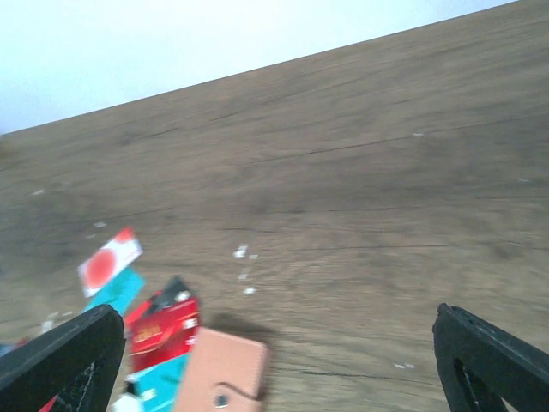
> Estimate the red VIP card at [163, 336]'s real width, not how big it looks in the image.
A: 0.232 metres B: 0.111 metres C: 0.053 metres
C
